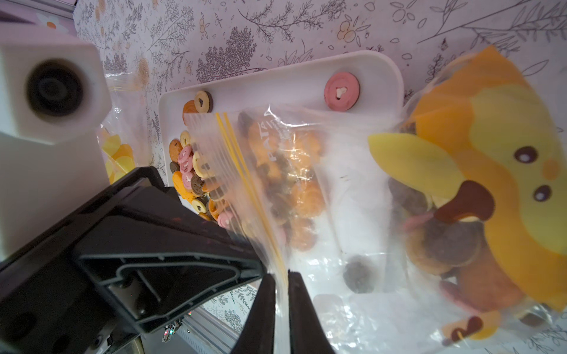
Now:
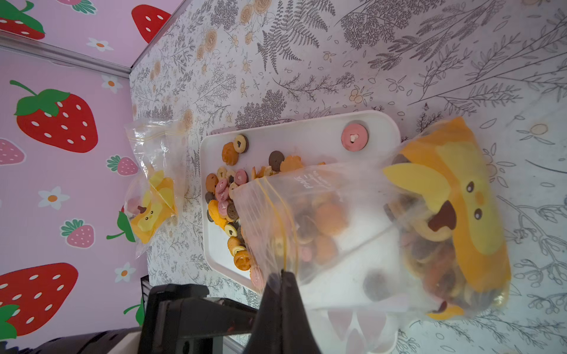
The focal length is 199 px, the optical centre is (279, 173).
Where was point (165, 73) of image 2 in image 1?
[111, 9]
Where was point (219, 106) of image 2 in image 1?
[176, 53]
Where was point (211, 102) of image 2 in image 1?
[166, 47]
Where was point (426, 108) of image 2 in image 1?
[444, 46]
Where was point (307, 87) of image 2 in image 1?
[282, 21]
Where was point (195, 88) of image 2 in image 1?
[147, 29]
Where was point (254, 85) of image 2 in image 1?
[215, 21]
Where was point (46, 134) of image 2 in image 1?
out of view
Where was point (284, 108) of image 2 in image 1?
[254, 52]
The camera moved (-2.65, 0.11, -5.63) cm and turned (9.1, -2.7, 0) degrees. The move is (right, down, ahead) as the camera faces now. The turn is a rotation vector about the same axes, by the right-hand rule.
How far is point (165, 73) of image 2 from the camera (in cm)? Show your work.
In image 1: (111, 9)
Lens distortion: small, but non-square pixels can throw off triangulation
Depth ≈ 54.7 cm
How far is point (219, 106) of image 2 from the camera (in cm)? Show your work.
In image 1: (176, 53)
Lens distortion: small, but non-square pixels can throw off triangulation
Depth ≈ 41.0 cm
